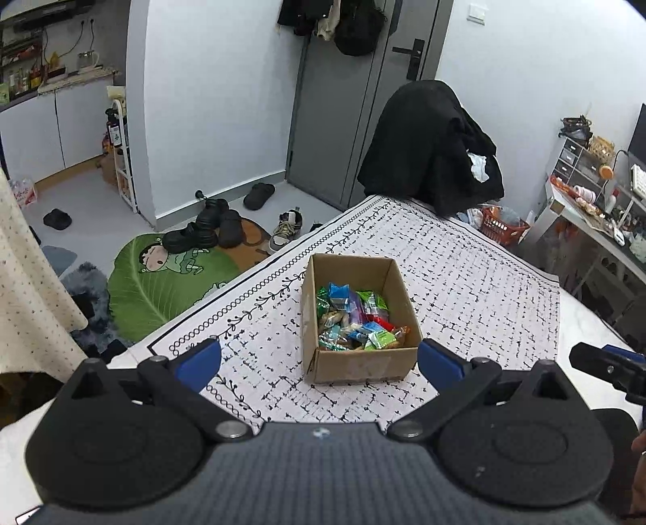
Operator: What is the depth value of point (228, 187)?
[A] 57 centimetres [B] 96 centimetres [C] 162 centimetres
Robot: C
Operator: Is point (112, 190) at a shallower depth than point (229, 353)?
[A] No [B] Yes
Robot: A
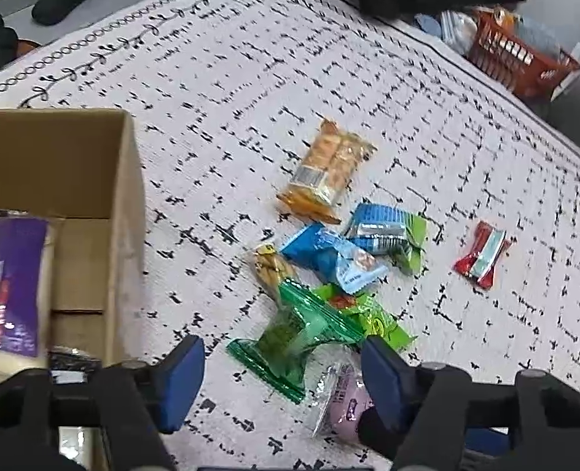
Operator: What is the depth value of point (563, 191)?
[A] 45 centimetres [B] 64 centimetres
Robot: A
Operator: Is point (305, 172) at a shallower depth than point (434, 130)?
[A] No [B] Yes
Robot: B
